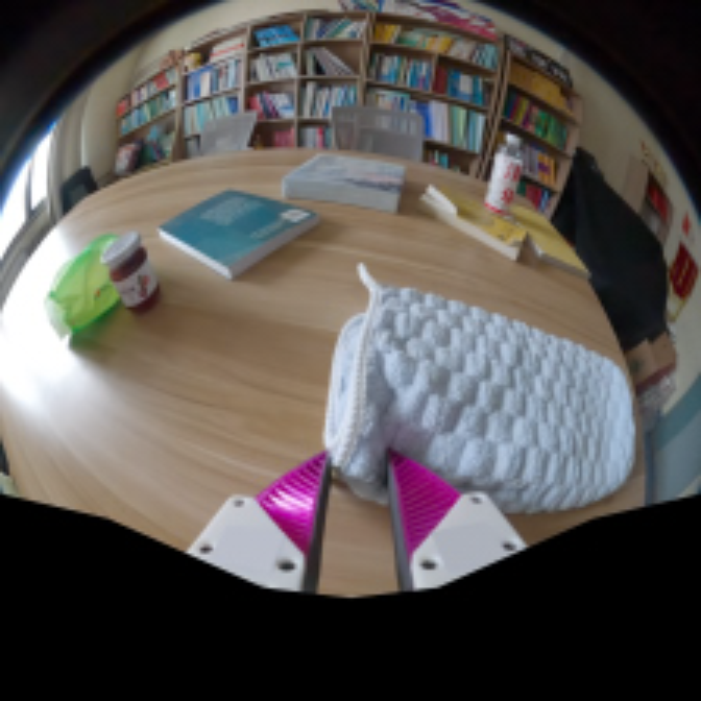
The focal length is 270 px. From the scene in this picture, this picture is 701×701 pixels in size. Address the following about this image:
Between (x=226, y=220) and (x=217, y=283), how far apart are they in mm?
137

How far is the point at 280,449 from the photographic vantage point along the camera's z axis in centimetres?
19.6

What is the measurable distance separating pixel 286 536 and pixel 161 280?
1.204ft

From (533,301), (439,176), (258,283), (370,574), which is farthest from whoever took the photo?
(439,176)

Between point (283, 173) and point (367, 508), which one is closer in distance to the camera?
point (367, 508)

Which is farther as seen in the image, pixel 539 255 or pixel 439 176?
pixel 439 176

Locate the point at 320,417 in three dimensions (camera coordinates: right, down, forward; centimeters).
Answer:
(-2.4, 5.4, 21.5)

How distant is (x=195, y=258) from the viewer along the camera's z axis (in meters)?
0.324

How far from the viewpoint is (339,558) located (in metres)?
0.149

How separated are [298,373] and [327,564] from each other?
0.161 meters

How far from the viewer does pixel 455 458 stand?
15.4cm

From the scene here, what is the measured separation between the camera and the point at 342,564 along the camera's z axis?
0.146 meters

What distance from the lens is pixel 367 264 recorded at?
338 millimetres

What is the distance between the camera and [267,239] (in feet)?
1.081

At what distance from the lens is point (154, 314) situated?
0.870 feet

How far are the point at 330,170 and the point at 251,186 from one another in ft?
0.607

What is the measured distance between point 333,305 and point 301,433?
142 mm

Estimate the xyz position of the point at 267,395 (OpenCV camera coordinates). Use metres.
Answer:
(-0.070, 0.039, 0.222)

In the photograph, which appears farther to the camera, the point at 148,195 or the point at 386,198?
the point at 148,195

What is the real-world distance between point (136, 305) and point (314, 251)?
0.802 feet

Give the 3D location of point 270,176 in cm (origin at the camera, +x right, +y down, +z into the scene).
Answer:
(-19.1, -41.3, 53.7)

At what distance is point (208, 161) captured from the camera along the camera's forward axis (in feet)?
2.288

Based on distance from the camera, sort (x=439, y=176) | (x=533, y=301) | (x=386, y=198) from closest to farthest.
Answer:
(x=533, y=301) → (x=386, y=198) → (x=439, y=176)
